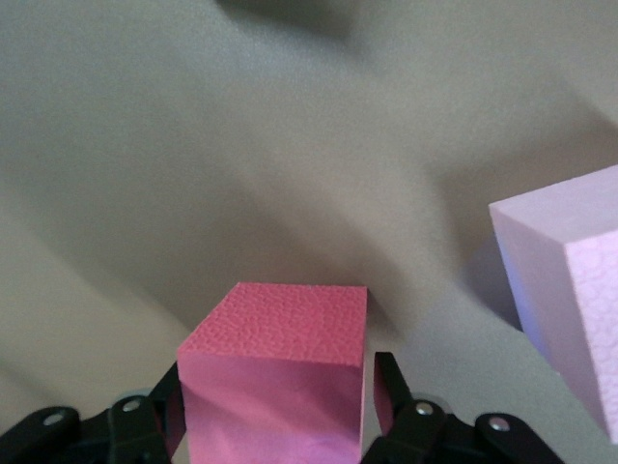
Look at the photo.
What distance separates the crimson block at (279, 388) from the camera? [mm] 116 mm
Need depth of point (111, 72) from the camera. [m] 0.163 m
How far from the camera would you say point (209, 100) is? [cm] 15.8 cm
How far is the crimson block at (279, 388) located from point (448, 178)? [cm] 10.1 cm
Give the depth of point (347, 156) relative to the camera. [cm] 15.4 cm
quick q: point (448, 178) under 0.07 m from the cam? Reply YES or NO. NO
